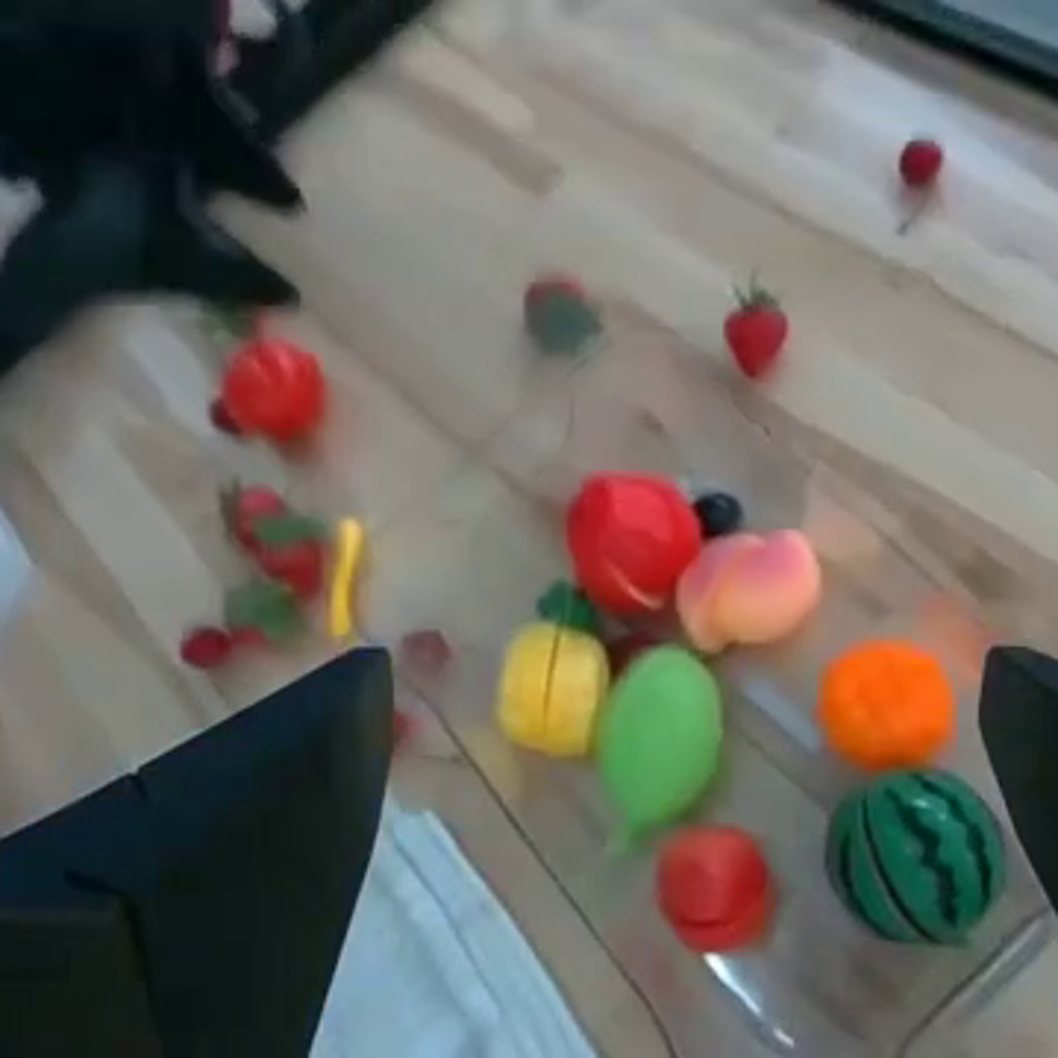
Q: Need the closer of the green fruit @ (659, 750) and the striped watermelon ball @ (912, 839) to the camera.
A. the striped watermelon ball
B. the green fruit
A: A
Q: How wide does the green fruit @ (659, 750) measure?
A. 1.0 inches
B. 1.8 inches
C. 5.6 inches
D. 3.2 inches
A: B
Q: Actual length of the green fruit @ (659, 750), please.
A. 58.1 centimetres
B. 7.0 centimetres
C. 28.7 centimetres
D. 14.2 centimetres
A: B
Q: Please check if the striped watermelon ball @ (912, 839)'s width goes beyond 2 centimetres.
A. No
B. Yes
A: B
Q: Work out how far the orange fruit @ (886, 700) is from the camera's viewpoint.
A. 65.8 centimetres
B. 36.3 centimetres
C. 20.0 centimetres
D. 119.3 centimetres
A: B
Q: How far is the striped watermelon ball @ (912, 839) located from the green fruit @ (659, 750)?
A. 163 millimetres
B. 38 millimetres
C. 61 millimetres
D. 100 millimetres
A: D
